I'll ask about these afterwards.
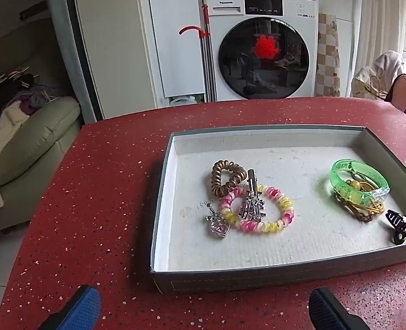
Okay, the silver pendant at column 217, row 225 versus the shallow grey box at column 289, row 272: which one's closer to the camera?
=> Closer: the shallow grey box
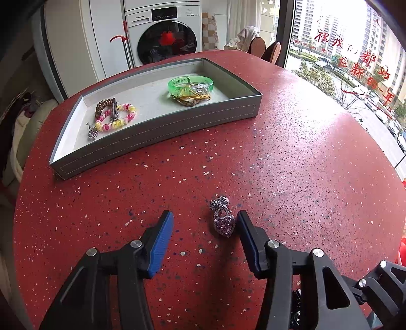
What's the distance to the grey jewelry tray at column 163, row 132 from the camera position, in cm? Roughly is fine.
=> The camera is 17 centimetres from the grey jewelry tray at column 163, row 132.
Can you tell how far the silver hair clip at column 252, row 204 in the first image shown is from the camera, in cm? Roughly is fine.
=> 24 centimetres or so.
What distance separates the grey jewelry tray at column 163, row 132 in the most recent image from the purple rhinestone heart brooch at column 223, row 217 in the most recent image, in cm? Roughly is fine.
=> My estimate is 11 centimetres.
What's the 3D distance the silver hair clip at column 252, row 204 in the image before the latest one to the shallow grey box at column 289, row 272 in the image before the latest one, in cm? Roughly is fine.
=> Around 9 centimetres, point to point.
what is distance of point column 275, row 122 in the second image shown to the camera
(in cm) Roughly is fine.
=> 20 centimetres from the camera.
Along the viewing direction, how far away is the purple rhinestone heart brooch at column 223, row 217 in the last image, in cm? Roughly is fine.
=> Looks like 12 centimetres.
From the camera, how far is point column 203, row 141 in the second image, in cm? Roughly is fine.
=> It's about 18 centimetres away.
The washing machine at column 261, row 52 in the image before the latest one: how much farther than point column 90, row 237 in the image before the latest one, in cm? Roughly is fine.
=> Roughly 96 centimetres farther from the camera.
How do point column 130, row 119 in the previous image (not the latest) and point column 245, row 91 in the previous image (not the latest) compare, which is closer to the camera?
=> Point column 130, row 119 in the previous image (not the latest) sits closer.
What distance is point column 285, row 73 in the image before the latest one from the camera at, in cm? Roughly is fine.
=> The camera is 126 centimetres from point column 285, row 73 in the image before the latest one.
